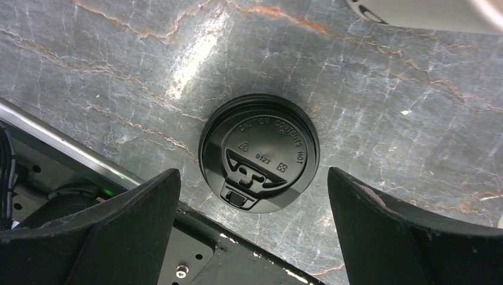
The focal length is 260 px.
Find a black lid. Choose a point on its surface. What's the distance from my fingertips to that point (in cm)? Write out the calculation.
Where the fingertips would meet: at (252, 175), depth ≈ 14.9 cm
Black lid: at (259, 145), depth ≈ 17.3 cm
Forward = object depth - fingertip depth = 17.3 - 14.9 = 2.4 cm
Right of the fingertips ≈ 0.5 cm
Down from the fingertips ≈ -1.7 cm
Straight-line distance = √(forward² + right² + down²) = √(2.4² + 0.5² + (-1.7)²) = 3.0 cm
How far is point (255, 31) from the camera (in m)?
0.164
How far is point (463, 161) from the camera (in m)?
0.199
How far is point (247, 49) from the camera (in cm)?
16.7
